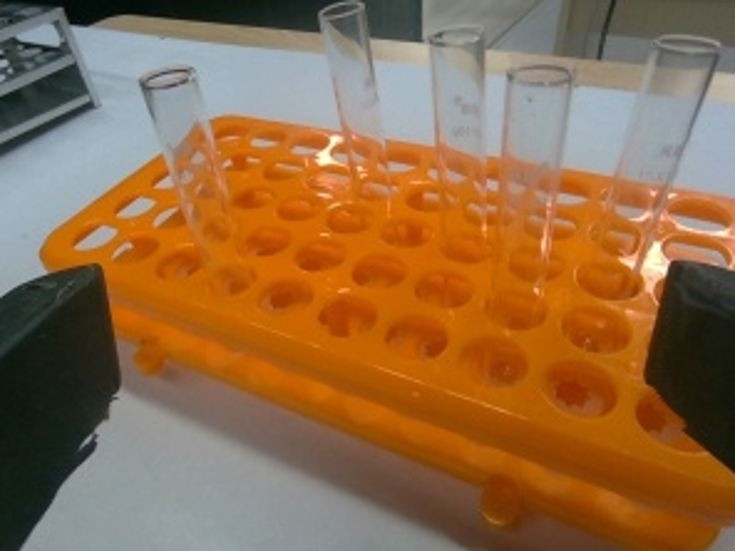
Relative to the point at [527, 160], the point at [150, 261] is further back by 0.045 m.
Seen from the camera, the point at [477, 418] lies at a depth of 0.139 m.
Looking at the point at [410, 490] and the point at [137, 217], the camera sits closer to the point at [410, 490].
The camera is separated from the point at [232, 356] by 0.186 m.
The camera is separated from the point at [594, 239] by 0.184 m.
